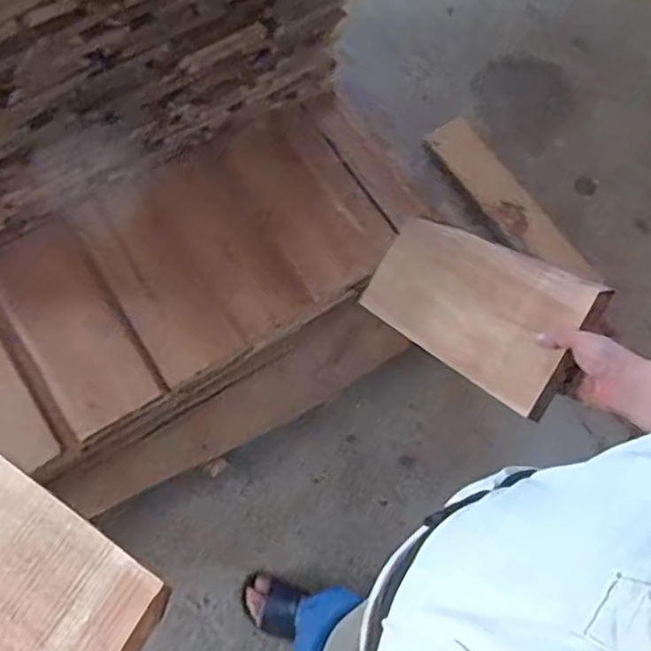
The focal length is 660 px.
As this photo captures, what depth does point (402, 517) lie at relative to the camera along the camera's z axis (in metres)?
1.530

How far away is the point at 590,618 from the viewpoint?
0.306 meters

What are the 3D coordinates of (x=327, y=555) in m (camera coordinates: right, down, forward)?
(0.005, 0.521, 1.489)

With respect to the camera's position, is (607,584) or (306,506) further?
(306,506)

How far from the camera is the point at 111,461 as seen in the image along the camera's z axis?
137.9 centimetres

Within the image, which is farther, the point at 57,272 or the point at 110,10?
the point at 57,272

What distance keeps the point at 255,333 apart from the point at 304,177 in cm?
38.8

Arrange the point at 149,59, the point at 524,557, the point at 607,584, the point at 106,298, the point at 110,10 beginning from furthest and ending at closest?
1. the point at 106,298
2. the point at 149,59
3. the point at 110,10
4. the point at 524,557
5. the point at 607,584

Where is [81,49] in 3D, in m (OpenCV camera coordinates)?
(-0.429, -0.485, 1.156)

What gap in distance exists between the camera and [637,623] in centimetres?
28.0

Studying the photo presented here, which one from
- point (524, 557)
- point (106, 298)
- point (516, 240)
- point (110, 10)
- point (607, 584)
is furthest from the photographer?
point (516, 240)

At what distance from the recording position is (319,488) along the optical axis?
1526 millimetres

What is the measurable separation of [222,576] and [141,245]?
739 mm

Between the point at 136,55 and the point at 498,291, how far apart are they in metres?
0.823

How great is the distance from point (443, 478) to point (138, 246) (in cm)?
86.9

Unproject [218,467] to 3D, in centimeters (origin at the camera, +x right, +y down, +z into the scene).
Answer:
(-24.1, 31.9, 147.4)

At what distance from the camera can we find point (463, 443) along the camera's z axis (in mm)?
1521

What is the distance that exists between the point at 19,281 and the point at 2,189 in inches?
7.46

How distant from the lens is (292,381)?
1.513 meters

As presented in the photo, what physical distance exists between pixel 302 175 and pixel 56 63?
1.908 ft

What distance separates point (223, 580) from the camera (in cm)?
142.5

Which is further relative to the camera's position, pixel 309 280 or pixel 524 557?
pixel 309 280

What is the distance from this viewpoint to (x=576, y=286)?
82.9cm
